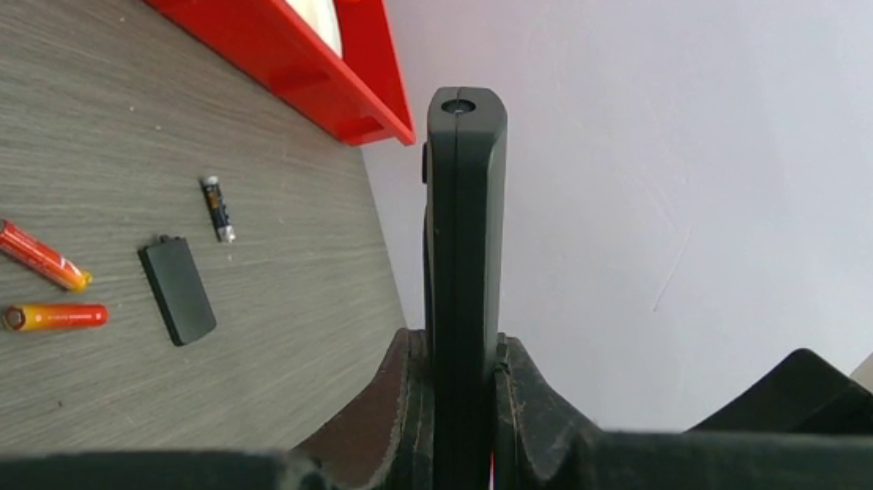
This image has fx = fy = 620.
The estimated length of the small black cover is two inches.
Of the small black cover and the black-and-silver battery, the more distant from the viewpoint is the black-and-silver battery.
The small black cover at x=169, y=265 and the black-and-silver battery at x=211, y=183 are three inches apart.
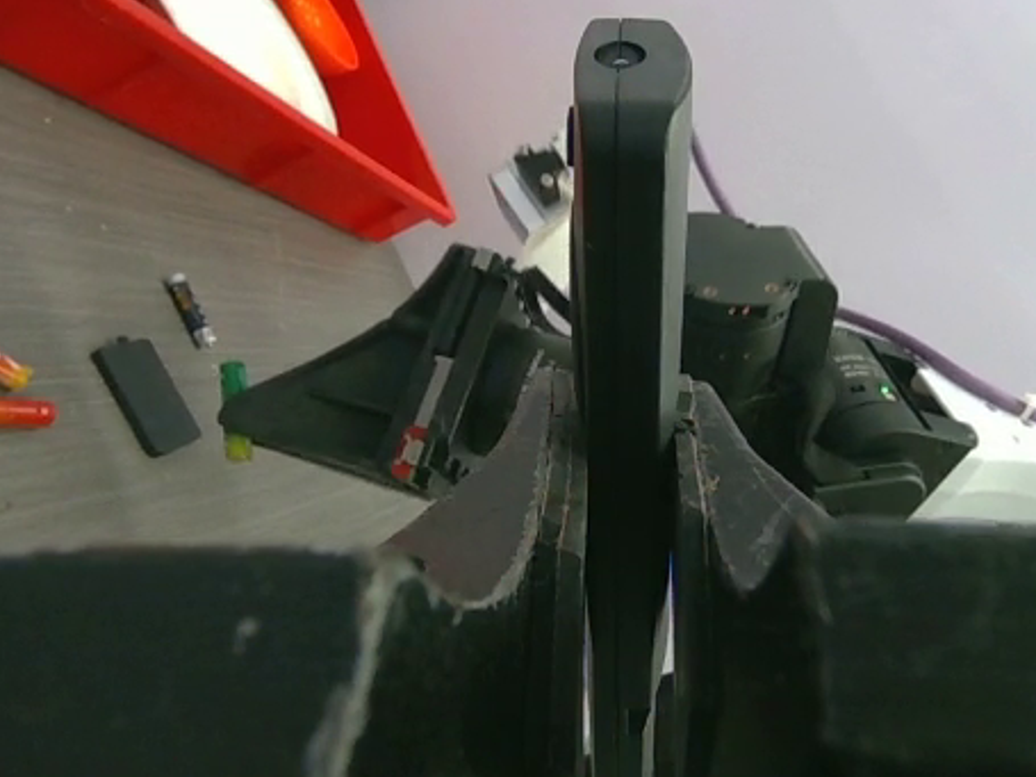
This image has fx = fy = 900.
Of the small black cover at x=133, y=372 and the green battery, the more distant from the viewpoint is the small black cover.
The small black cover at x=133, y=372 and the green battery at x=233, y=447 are four inches apart.
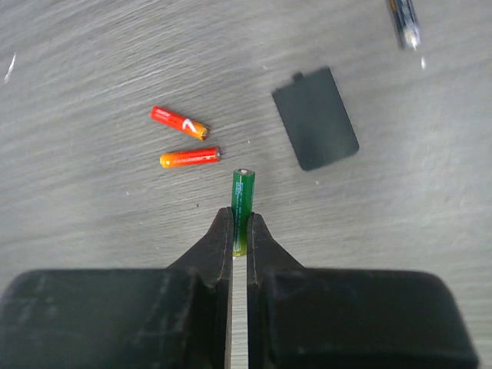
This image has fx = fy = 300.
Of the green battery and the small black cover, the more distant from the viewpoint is the small black cover.
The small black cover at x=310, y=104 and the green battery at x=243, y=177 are three inches apart.
